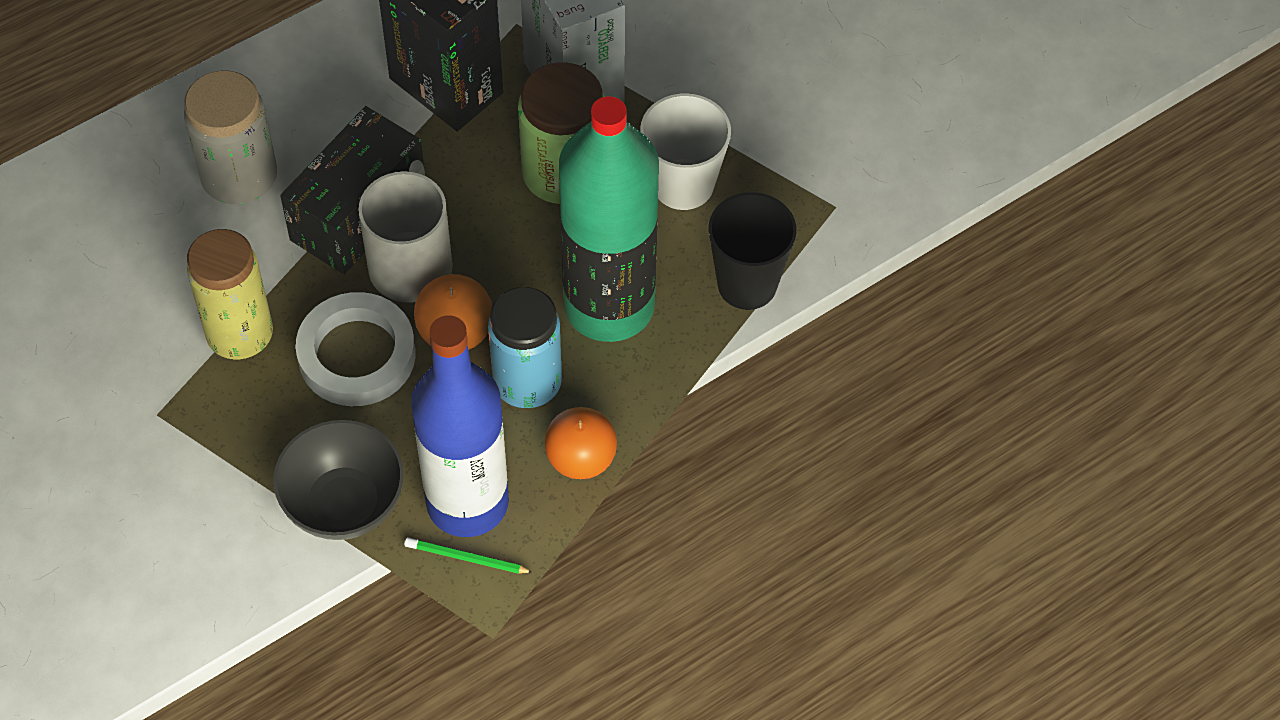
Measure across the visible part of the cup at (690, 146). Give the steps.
Real span ≈ 10.7 cm
Edge pixels: (676, 94), (705, 201)
Span in the image = √((705 − 676)² + (201 − 94)²) = 111 px
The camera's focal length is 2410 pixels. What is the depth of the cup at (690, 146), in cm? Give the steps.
Distance = focal length × real span / span in the image = 2410 × 10.7 / 111 = 232.3 cm
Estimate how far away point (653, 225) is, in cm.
216.3
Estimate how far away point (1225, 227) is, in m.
3.492
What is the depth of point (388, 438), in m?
2.235
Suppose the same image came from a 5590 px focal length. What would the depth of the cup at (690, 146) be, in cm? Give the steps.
Distance = focal length × real span / span in the image = 5590 × 10.7 / 111 = 538.9 cm
